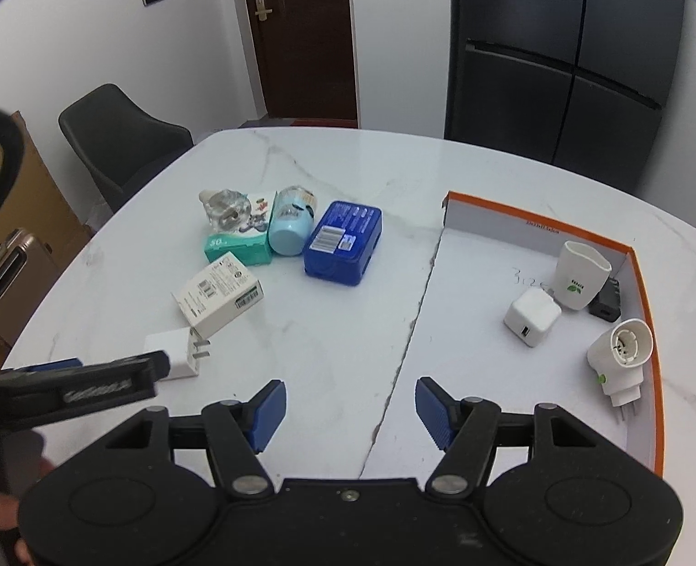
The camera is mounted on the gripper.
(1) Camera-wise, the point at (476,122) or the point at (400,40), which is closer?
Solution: Closer: the point at (400,40)
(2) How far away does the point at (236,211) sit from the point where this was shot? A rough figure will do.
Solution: Depth: 0.35 m.
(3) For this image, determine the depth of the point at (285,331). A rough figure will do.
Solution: It's roughly 0.30 m from the lens.
